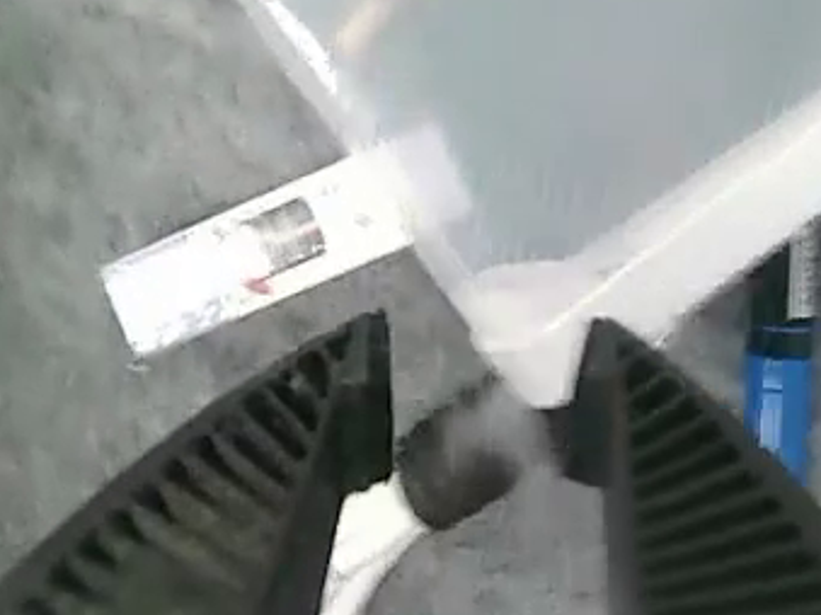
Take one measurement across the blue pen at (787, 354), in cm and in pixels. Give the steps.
Actual size ≈ 1.1 cm
Edges: (744, 352), (812, 356)
Size in pixels = √((812 - 744)² + (356 - 352)²) = 68 px
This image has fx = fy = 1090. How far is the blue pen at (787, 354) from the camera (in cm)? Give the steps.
Depth = focal length × actual size / size in pixels = 1090 × 1.1 / 68 = 17.6 cm
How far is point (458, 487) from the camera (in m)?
0.181
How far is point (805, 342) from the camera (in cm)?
17.6
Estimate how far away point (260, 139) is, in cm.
19.0
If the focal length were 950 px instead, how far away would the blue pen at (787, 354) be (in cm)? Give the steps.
Depth = focal length × actual size / size in pixels = 950 × 1.1 / 68 = 15.4 cm
